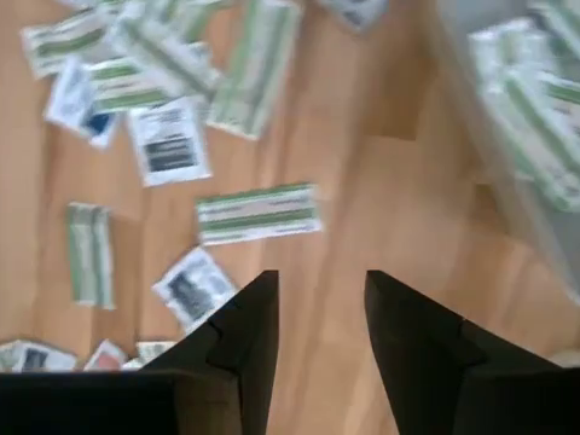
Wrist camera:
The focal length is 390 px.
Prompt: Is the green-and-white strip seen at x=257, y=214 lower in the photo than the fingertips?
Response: No.

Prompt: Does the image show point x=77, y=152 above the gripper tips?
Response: Yes.

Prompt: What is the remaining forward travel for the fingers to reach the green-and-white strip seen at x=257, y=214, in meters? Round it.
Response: Approximately 0.17 m.

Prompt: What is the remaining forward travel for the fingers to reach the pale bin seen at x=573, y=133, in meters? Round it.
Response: Approximately 0.13 m.

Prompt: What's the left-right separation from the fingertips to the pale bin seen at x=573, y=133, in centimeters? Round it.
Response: Right 15 cm.

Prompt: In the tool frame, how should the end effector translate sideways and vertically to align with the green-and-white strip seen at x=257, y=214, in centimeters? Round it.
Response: Left 3 cm, down 4 cm.

